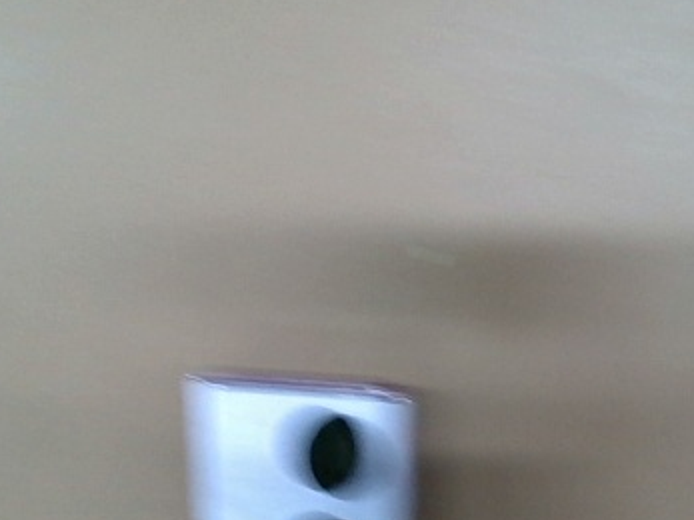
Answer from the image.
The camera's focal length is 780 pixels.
estimated depth of point (327, 51) - 26.7 cm
point (49, 53) / point (517, 381) distance - 20.4 cm
point-to-point distance point (207, 417)–point (375, 227) - 9.1 cm
distance camera to point (207, 417) - 28.0 cm
point (49, 53) vs point (613, 199) depth delta - 5.0 cm
depth reading for point (375, 227) - 26.9 cm
lens-to-point (517, 381) distance - 26.1 cm
point (387, 307) camera distance - 27.2 cm
